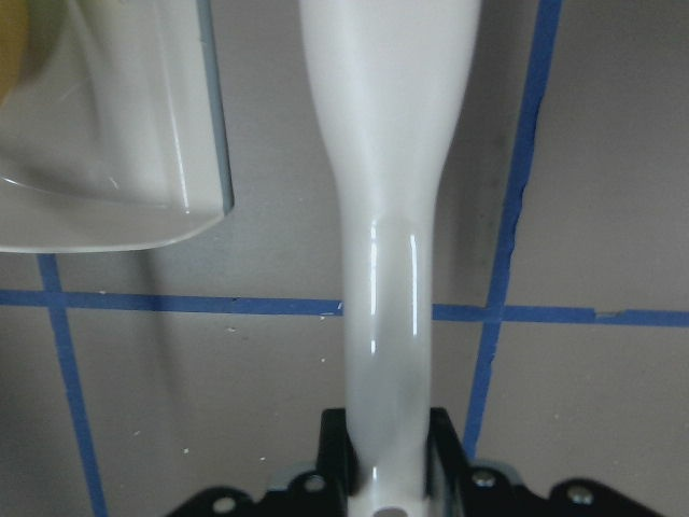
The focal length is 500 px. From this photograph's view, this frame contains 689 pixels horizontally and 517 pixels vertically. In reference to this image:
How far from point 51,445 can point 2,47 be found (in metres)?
0.237

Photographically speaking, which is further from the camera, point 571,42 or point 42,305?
point 42,305

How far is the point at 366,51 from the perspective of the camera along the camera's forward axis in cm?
11.8

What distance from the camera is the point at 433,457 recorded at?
0.137m

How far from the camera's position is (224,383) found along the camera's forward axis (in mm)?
293

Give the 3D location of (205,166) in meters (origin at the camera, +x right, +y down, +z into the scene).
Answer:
(-0.068, -0.045, 0.240)

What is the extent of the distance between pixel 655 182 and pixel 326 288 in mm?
171

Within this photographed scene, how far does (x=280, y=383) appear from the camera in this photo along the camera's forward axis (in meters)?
0.292

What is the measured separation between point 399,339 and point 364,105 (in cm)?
6.2

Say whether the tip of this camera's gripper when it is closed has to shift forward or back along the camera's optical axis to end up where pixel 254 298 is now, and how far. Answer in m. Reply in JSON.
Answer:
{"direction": "forward", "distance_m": 0.110}

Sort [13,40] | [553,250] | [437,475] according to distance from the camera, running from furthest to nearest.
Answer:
1. [553,250]
2. [13,40]
3. [437,475]

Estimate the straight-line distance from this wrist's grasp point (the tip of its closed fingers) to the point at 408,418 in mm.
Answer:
28

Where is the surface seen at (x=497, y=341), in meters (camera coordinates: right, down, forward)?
(0.085, 0.046, 0.279)

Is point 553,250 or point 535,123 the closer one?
point 535,123

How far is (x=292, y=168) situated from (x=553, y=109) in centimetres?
12.5

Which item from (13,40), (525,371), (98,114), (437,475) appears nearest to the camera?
(437,475)

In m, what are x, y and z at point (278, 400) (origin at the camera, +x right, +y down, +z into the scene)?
(-0.040, 0.083, 0.297)

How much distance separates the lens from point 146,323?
27.7 centimetres

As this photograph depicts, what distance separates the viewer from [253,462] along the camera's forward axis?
0.317 meters

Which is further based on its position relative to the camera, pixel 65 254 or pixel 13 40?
pixel 65 254

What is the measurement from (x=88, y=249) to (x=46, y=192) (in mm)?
34

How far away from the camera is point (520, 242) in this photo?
0.256 meters

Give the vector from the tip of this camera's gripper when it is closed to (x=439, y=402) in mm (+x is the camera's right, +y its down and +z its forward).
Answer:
(43, 26, 136)

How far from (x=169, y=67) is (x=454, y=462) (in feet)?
0.648

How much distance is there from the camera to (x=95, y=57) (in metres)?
0.220

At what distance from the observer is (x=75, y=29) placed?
21.5 centimetres

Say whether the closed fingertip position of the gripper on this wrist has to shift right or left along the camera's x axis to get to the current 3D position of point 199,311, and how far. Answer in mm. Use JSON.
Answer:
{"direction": "left", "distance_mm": 92}
